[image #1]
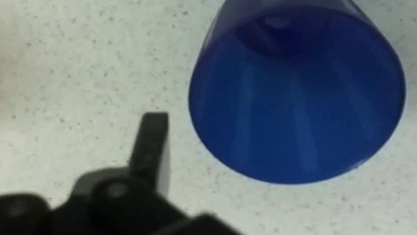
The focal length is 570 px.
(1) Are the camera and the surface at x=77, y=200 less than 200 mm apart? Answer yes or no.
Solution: Yes
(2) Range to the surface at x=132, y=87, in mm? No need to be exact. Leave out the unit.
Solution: 302
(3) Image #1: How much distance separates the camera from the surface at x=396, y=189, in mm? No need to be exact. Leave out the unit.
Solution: 334
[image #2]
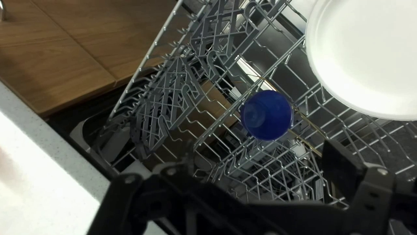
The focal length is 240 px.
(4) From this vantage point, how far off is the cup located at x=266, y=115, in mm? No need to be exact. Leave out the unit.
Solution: 377
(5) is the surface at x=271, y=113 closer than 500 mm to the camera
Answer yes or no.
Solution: Yes
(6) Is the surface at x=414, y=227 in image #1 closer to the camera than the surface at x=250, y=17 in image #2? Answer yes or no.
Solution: No
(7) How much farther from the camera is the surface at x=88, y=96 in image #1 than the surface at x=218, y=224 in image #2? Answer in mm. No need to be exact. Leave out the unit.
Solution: 226
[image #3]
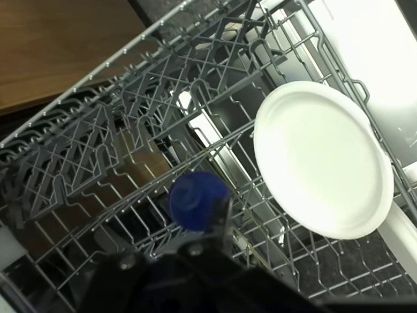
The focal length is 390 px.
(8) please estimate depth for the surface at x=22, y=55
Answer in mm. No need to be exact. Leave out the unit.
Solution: 632
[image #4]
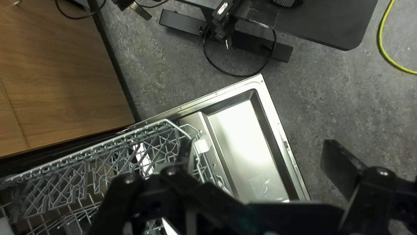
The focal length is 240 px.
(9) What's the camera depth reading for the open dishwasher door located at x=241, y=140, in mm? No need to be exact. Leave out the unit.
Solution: 975
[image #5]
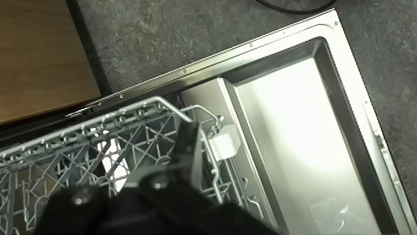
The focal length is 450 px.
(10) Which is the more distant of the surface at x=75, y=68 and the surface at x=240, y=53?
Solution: surface at x=75, y=68
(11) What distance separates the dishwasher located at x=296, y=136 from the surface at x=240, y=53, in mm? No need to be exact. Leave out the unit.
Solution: 220
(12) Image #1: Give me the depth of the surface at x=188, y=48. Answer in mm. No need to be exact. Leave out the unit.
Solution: 286
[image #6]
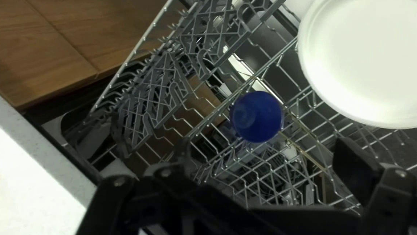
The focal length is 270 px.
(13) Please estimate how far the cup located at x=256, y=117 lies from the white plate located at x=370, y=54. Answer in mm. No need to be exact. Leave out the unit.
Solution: 169
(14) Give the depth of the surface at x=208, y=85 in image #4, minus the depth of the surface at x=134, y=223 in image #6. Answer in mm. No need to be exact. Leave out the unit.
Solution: 1080
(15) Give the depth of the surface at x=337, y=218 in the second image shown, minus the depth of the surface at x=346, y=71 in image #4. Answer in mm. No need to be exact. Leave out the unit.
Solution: -1011
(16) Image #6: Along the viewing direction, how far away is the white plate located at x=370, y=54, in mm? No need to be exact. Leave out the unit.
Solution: 297
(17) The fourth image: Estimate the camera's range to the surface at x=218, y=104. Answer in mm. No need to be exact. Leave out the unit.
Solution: 956
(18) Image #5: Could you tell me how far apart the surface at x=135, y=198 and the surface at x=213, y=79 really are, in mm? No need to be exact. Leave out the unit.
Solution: 863
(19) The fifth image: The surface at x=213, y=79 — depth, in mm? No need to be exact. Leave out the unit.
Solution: 973
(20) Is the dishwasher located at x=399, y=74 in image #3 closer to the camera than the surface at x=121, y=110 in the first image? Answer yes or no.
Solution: No
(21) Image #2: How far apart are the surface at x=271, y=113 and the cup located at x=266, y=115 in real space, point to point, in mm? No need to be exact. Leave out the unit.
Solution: 9
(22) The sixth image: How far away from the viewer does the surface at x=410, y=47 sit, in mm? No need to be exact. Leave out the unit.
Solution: 265
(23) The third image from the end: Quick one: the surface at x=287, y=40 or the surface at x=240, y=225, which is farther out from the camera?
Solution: surface at x=287, y=40
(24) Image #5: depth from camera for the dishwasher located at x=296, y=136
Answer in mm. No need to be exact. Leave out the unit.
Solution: 983
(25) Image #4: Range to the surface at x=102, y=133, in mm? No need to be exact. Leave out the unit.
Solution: 890
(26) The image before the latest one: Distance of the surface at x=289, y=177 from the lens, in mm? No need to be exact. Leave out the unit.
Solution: 1001
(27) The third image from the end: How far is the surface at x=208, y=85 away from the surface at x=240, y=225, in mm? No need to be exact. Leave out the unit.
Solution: 1133
